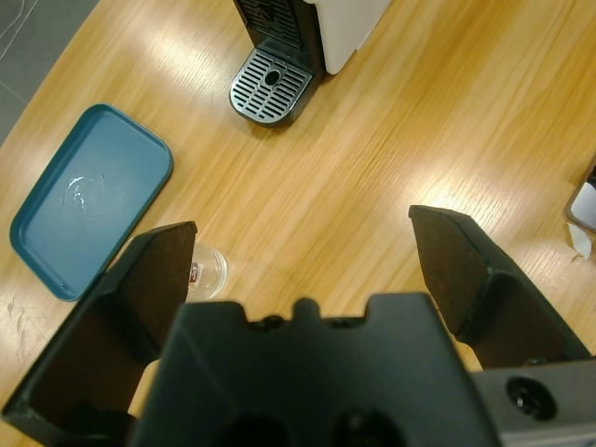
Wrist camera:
Is the spot at <339, 39> further away from the camera than the spot at <229, 371>? True or false?
=> True
How far off is the spot at <264, 131> from whoever took this picture?
=> Approximately 33.3 cm
Depth of the spot at <257, 277> from the viewer?
=> Approximately 31.0 cm
distance from the spot at <490, 106> to the spot at <334, 63>?
=> Approximately 17.0 cm
How far is the spot at <334, 63> from where the picture was taken?
=> Approximately 30.1 cm
Find the depth of the spot at <374, 268>.
=> Approximately 28.7 cm
Find the distance between the spot at <490, 106> and the camera.
=> Approximately 28.7 cm
Can you measure the spot at <264, 131> to the spot at <374, 268>?
=> Approximately 20.7 cm
